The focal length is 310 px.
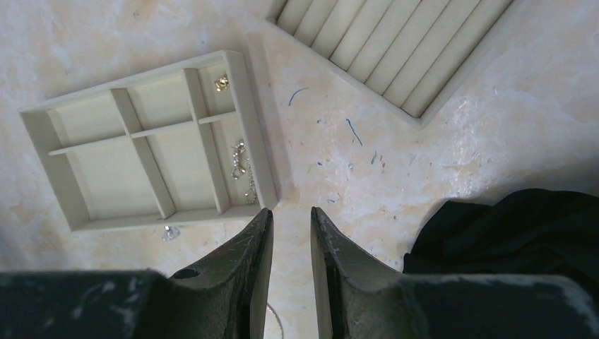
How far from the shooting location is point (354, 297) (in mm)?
48

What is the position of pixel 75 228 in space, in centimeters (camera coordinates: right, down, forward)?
(-23.7, 6.0, 31.9)

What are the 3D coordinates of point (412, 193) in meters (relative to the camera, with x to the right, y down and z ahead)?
(0.090, 0.017, 0.243)

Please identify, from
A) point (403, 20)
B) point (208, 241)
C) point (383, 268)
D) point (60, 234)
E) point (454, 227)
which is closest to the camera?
point (383, 268)

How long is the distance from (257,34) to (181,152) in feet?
0.416

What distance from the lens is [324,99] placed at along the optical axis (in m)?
0.239

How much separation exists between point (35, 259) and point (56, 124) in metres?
0.205

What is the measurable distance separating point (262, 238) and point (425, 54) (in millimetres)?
166

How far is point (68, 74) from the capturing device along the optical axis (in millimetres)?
293

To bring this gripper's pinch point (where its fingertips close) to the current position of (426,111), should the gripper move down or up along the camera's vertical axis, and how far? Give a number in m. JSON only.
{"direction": "up", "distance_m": 0.061}

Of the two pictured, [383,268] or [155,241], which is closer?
[383,268]

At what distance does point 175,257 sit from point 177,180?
0.303 feet

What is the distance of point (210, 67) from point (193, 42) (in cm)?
2.6

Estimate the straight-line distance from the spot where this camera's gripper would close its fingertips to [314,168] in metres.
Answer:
0.112

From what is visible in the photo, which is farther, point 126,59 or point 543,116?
point 126,59

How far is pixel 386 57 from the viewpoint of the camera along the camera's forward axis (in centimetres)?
20.5

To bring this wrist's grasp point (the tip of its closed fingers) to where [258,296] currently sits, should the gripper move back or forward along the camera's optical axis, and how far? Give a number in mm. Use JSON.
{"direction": "back", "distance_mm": 53}

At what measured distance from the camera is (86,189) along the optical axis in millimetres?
327

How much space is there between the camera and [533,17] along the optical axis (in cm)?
19.1

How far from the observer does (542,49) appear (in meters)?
0.194

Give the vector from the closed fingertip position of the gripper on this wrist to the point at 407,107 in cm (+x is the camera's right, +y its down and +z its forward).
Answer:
(7.8, -6.4, 6.1)

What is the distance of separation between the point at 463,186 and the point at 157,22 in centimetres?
28.0

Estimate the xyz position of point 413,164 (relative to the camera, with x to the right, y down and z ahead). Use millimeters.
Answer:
(88, -6, 236)

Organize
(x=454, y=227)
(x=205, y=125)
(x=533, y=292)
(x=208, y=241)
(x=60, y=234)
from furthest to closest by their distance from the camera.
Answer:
(x=60, y=234), (x=208, y=241), (x=205, y=125), (x=454, y=227), (x=533, y=292)

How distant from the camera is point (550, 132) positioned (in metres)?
0.206

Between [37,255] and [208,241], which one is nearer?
[208,241]

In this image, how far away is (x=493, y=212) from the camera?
21.2 centimetres
